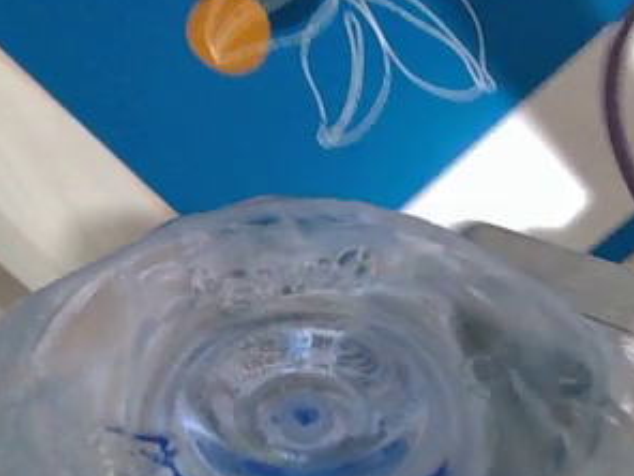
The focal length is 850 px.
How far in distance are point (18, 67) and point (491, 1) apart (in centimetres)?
35.3

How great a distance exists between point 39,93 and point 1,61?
0.120 feet

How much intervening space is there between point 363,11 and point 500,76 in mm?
110

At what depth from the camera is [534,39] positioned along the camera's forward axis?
60.2cm

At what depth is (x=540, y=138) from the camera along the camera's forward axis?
627 mm

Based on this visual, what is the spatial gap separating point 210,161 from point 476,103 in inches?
8.07

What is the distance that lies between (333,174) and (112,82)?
0.593ft

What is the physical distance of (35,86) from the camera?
0.64 m

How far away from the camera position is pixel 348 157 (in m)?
0.64

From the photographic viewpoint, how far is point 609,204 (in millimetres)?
643

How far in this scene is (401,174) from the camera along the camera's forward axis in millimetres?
644

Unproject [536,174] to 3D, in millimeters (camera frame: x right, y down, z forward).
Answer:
(165, -48, 638)

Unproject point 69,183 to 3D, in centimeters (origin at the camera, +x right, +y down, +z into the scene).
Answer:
(-19.6, -4.3, 66.2)

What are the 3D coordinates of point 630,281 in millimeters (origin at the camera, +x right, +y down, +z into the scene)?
(51, 7, 137)

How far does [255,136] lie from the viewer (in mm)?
639

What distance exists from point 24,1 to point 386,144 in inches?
11.33

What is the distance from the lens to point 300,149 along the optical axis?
641 millimetres

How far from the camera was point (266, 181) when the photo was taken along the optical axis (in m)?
0.65
